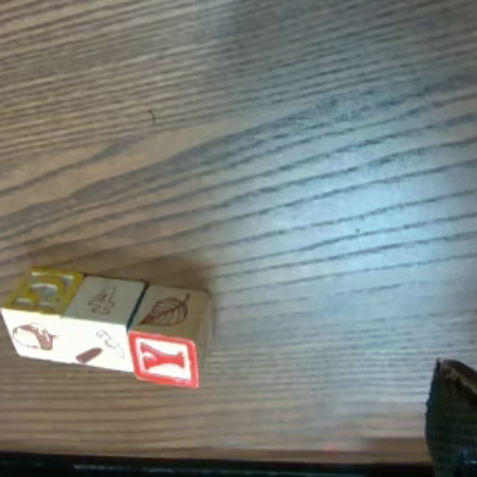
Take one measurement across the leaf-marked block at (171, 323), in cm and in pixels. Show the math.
Actual size: about 4.0 cm
Opposite edges: (164, 382), (176, 290)
Size in the image = sqrt((176 - 164)^2 + (382 - 290)^2) = 93 px
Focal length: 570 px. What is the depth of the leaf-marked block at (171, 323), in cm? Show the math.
Distance = focal length * actual size / size in the image = 570 * 4.0 / 93 = 24.5 cm
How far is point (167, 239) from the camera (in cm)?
24.8
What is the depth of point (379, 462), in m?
0.276
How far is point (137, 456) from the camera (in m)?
0.345
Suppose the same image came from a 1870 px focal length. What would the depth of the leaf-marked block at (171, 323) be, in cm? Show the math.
Distance = focal length * actual size / size in the image = 1870 * 4.0 / 93 = 80.4 cm
